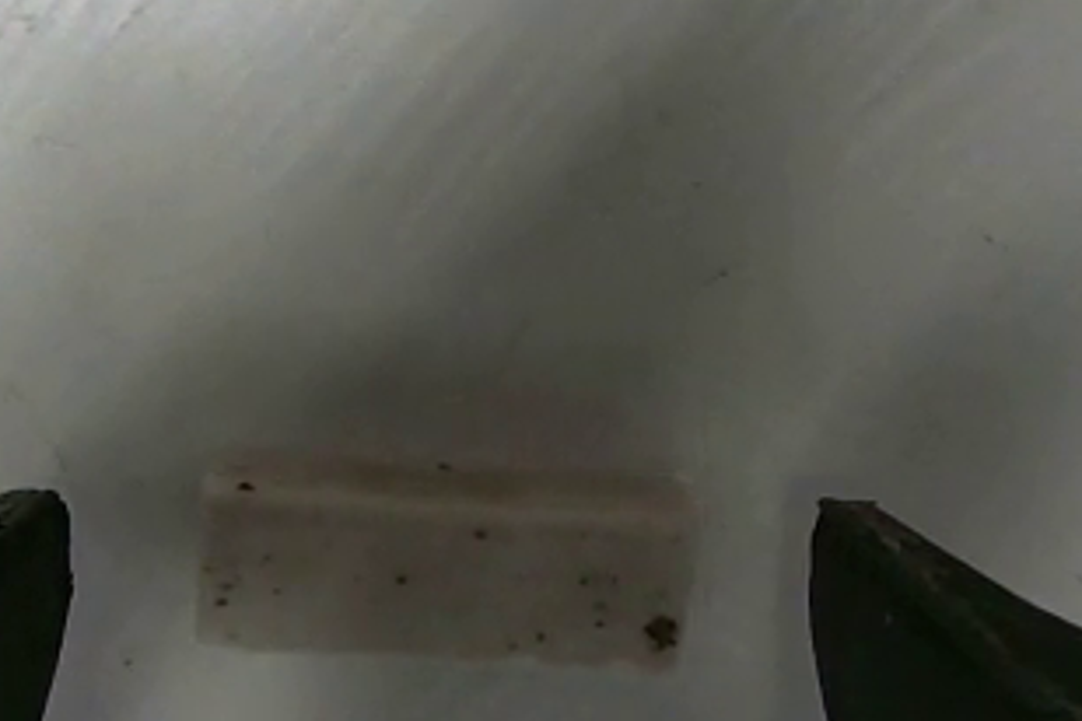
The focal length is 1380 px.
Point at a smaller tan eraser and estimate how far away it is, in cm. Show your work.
Location: (334, 554)
Opposite edges: (204, 549), (690, 572)
Apparent size = sqrt((690 - 204)^2 + (572 - 549)^2) = 487 px
Actual size ≈ 5.3 cm
Depth = focal length * actual size / apparent size = 1380 * 5.3 / 487 = 15.0 cm
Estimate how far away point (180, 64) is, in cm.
13.9
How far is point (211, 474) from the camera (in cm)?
14.8
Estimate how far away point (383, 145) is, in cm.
14.3
